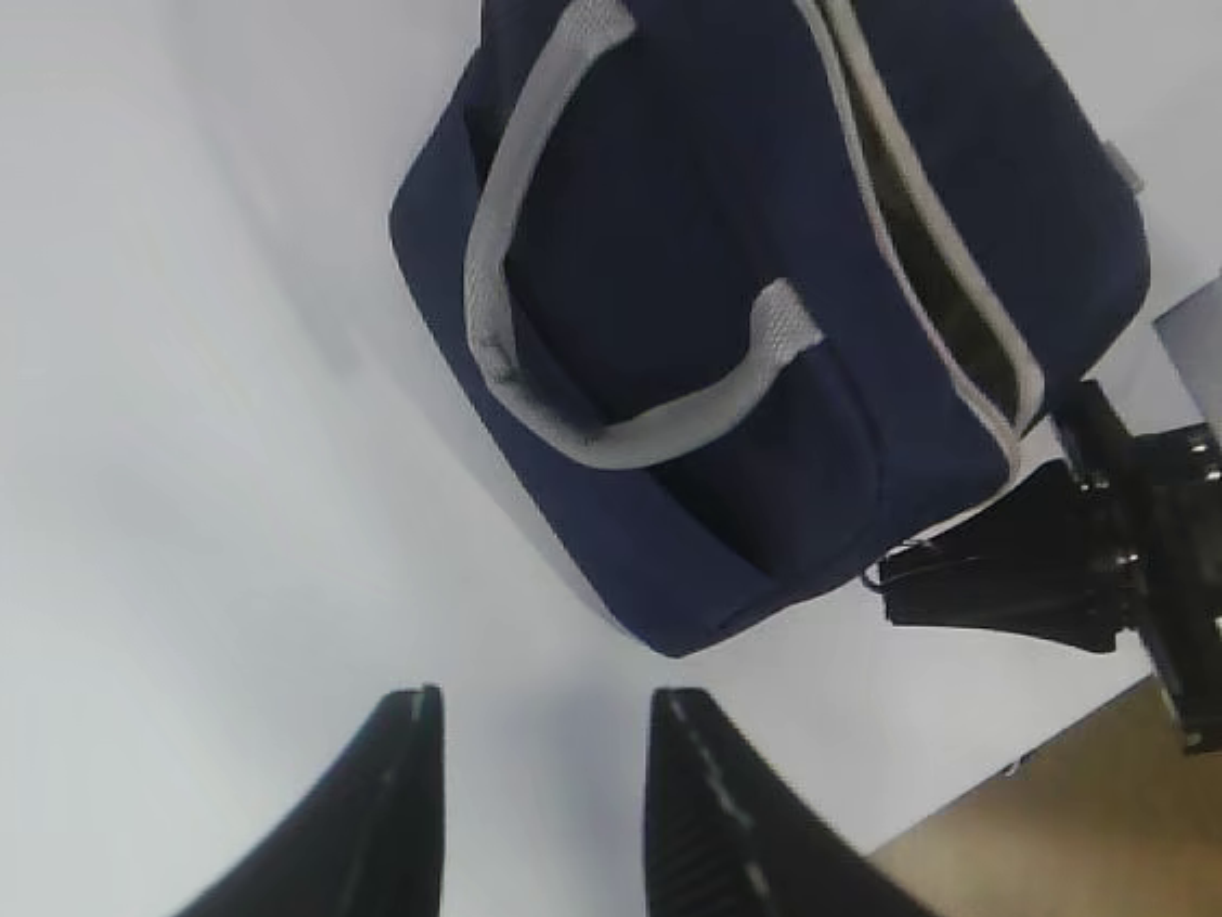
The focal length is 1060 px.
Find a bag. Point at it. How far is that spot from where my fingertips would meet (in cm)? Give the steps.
Where the fingertips would meet: at (549, 766), depth ≈ 12.0 cm
Bag: at (761, 269), depth ≈ 28.2 cm
Forward = object depth - fingertip depth = 28.2 - 12.0 = 16.2 cm
Right of the fingertips ≈ 5.9 cm
Down from the fingertips ≈ -8.9 cm
Total distance = √(forward² + right² + down²) = √(16.2² + 5.9² + (-8.9)²) = 19.4 cm
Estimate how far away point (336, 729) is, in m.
0.447
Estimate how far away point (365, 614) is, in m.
0.462
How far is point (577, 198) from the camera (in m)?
0.331
